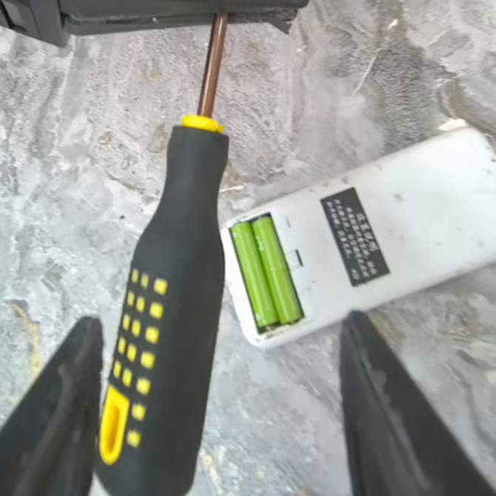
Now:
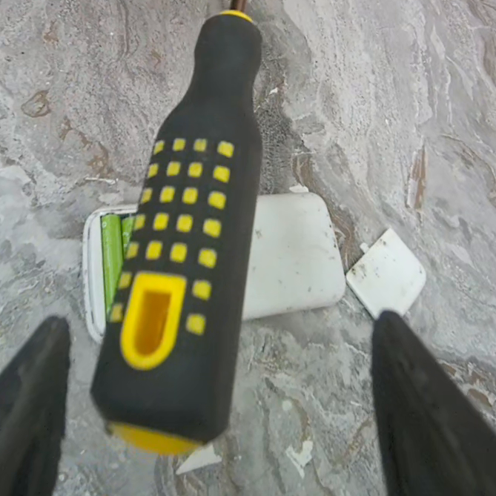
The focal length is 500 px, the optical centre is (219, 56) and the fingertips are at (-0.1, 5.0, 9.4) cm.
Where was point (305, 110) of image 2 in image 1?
[438, 30]
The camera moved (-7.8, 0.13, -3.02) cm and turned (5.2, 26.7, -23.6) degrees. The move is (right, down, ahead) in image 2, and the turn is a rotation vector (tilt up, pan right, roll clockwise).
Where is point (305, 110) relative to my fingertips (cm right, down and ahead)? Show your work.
In image 1: (438, 30)
Lens distortion: small
Without the rotation = (438, 30) rotated by (-5.2, -26.7, 23.6) degrees = (183, 112)
Disparity in x = 183 − 305 = -122 px
Pixels from centre = 183 − 219 = -36 px
Depth = (focal length × move right − pixels from centre × move ahead) / disparity = (500 × (-7.8) − (-36) × (-3.02)) / (-122) = (-3900 − 108.72) / (-122) = -4008.72 / (-122) = 32.9 cm
Right of the camera ≈ 5.7 cm
Down from the camera ≈ 3.3 cm
Offset = (right, down, depth) − fingertips = (5.7, 3.3, 32.9) − (-0.1, 5.0, 9.4) = (5.8, -1.7, 23.5) cm
Between the fingers? no
